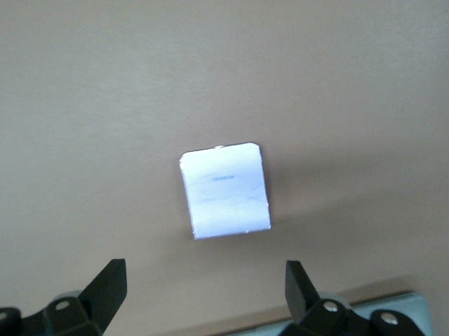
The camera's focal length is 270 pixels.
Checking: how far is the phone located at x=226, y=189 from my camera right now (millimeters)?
271

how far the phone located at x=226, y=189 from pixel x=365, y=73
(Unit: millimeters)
177

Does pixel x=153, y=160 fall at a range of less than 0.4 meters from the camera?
Yep

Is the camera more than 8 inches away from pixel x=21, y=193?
Yep

